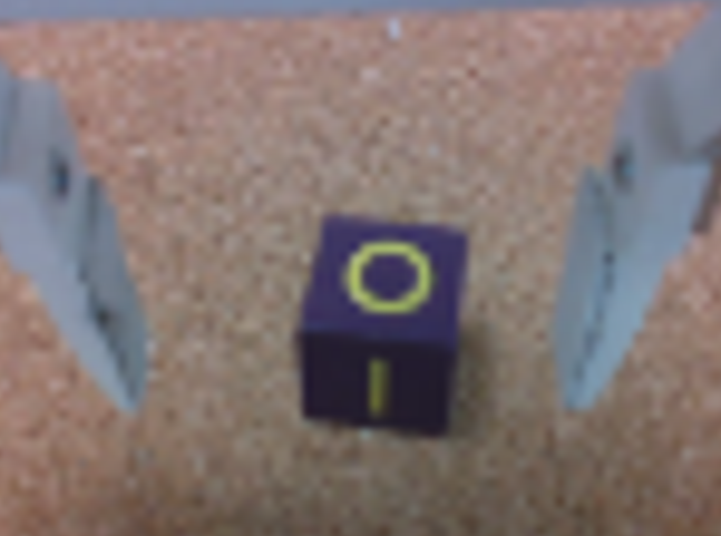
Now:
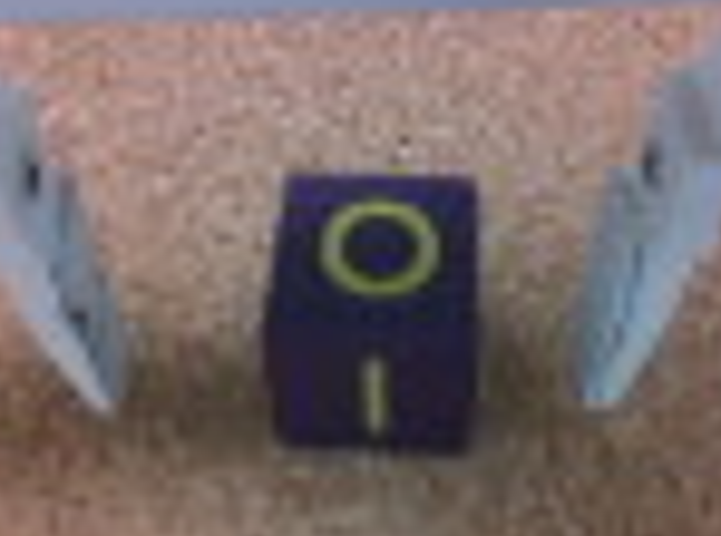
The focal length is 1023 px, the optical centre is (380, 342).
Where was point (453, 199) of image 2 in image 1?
[447, 244]
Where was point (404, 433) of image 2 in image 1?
[399, 416]
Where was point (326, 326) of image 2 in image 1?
[344, 332]
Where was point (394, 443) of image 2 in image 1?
[391, 423]
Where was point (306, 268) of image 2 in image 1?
[333, 288]
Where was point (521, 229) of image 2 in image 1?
[506, 263]
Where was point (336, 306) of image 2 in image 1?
[353, 318]
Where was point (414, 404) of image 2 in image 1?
[406, 394]
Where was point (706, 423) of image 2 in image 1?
[631, 426]
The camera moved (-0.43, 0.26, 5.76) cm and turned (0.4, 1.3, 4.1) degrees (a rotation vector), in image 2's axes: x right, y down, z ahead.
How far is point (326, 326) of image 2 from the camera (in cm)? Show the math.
Match in image 1: (344, 332)
Lens distortion: small
Corrected for the turn = (344, 332) rotated by (-0.4, -1.3, -4.1) degrees = (320, 343)
Disparity in y = 343 - 326 = 17 px
Pixels from centre = 343 - 342 = 1 px
Depth = (focal length · move down - pixels from centre · move ahead) / disparity = (1023 · 0.26 - 1 · 5.76) / 17 = (265.98 - 5.76) / 17 = 260.22 / 17 = 15.3 cm
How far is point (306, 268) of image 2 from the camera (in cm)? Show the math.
Match in image 1: (333, 288)
Lens distortion: small
Corrected for the turn = (333, 288) rotated by (-0.4, -1.3, -4.1) degrees = (306, 299)
Disparity in y = 299 - 268 = 31 px
Pixels from centre = 299 - 342 = -43 px
Depth = (focal length · move down - pixels from centre · move ahead) / disparity = (1023 · 0.26 - (-43) · 5.76) / 31 = (265.98 - (-247.68)) / 31 = 513.66 / 31 = 16.6 cm
